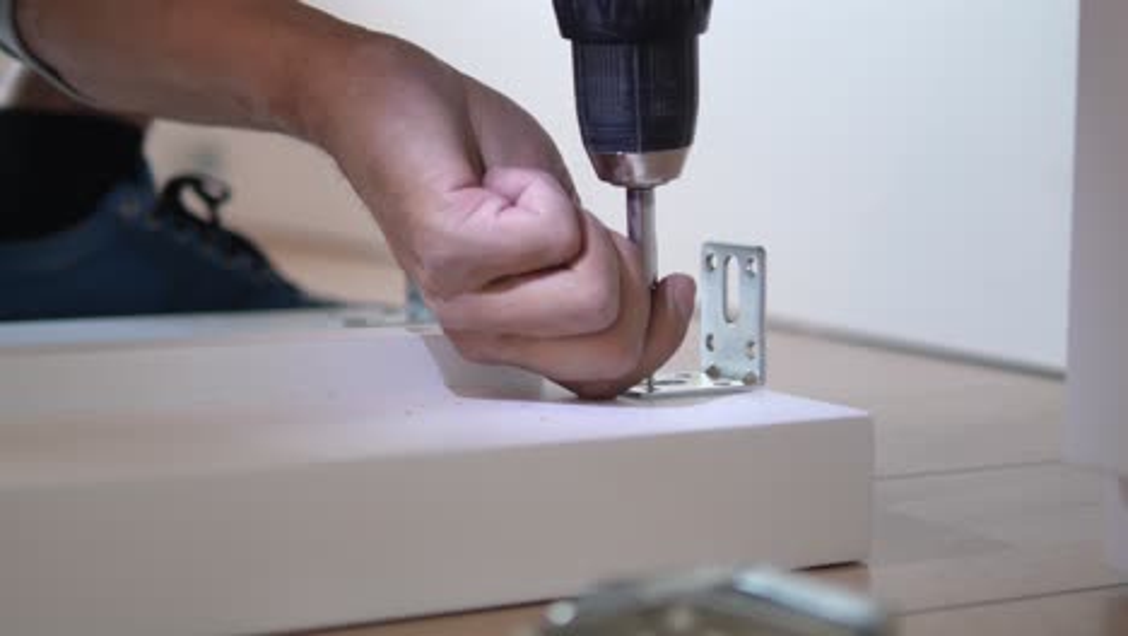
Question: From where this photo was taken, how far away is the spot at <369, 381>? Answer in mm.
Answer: It's about 793 millimeters away.

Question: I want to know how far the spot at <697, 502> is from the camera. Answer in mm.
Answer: That's 705 millimeters.

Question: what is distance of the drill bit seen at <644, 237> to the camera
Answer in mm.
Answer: About 756 millimeters.

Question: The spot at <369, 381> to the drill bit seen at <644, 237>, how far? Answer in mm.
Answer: My estimate is 99 millimeters.

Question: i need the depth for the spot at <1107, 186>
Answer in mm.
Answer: The camera is 683 millimeters from the spot at <1107, 186>.

